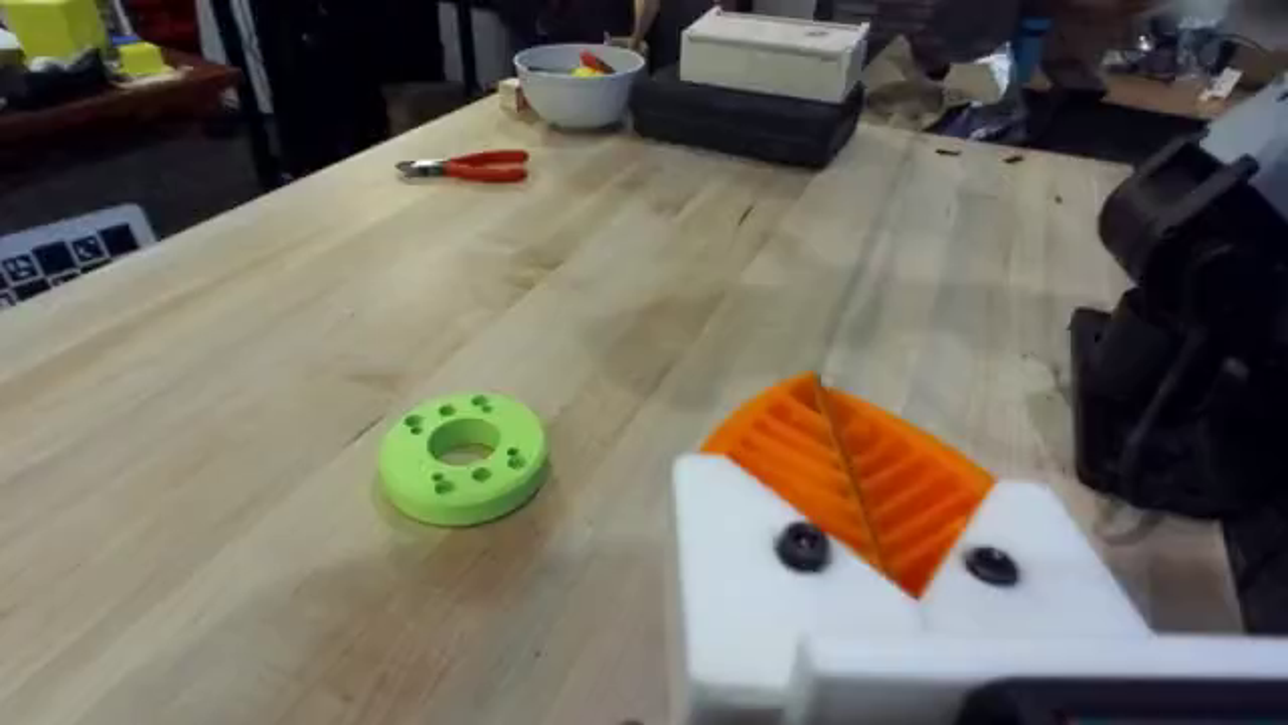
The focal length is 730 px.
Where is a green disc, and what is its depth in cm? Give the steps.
Location: (453, 490)
Endpoints: (379, 459), (544, 459)
Apparent size = 544 − 379 = 165 px
True size ≈ 8.6 cm
Depth = focal length × true size ÷ apparent size = 730 × 8.6 ÷ 165 = 38.0 cm
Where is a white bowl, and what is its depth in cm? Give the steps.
Location: (574, 101)
Endpoints: (522, 86), (630, 86)
Apparent size = 630 − 522 = 108 px
True size ≈ 12.2 cm
Depth = focal length × true size ÷ apparent size = 730 × 12.2 ÷ 108 = 82.5 cm
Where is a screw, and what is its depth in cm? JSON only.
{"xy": [801, 542], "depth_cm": 12.6}
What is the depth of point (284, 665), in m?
0.308
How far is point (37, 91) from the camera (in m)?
1.181
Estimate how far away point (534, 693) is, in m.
0.301
